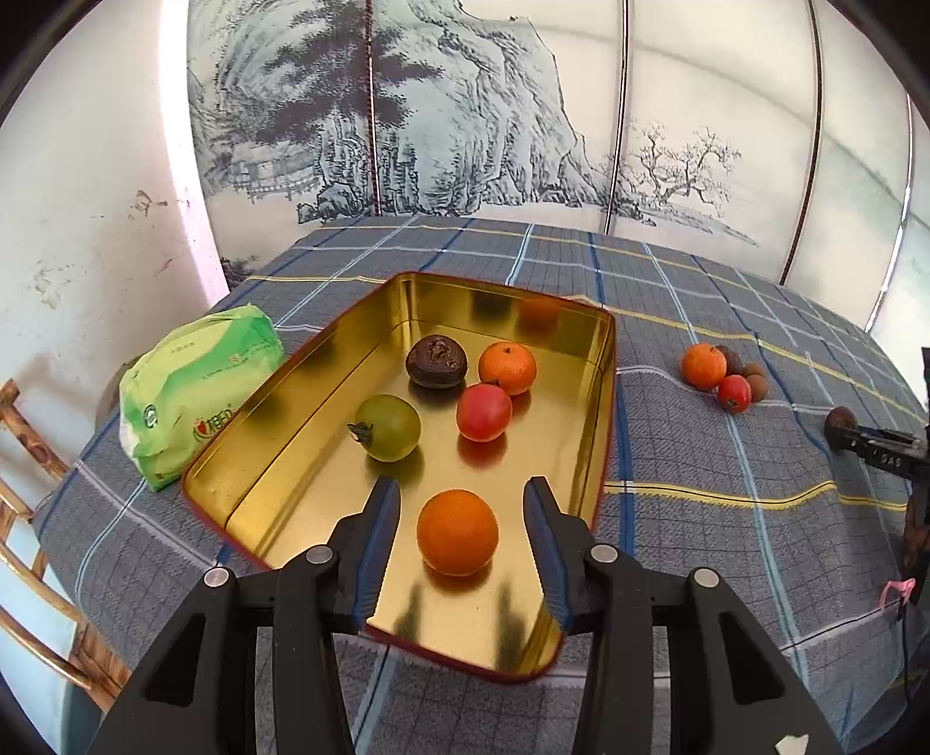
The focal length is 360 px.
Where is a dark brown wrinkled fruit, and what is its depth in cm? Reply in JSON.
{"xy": [436, 360], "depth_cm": 23.4}
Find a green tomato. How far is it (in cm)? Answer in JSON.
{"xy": [388, 427], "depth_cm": 18.2}
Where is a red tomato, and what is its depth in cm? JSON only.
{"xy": [484, 412], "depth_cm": 19.8}
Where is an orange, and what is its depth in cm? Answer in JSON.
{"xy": [458, 532], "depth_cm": 13.8}
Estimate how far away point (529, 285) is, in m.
0.37
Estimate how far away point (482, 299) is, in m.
0.27
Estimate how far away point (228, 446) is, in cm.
15.7
